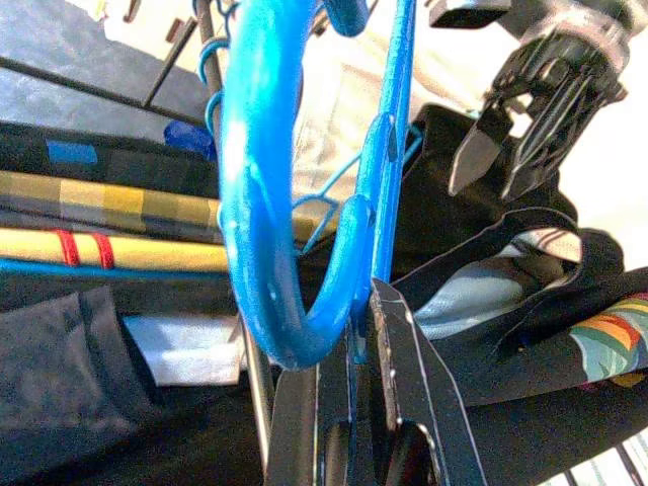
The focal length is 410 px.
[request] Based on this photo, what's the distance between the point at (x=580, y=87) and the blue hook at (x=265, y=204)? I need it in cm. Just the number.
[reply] 23
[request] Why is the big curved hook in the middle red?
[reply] It isn't red; it's blue.
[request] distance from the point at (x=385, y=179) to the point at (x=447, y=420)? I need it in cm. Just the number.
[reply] 9
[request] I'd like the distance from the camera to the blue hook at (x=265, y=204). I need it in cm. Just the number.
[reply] 6
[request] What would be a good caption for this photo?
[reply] A robot's gripper close to a blue hanger, with clothes in the background.
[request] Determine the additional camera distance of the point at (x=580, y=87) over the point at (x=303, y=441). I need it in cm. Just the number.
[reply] 16
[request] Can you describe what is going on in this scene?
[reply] A dark gripper at the bottom of the view is holding or touching a bright blue hanger near its curved hook. Behind it are clothes in black, yellow and other colours, along with a metal rod. Another dark gripper can be seen at the upper right.
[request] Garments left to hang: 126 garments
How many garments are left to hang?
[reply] 126 garments
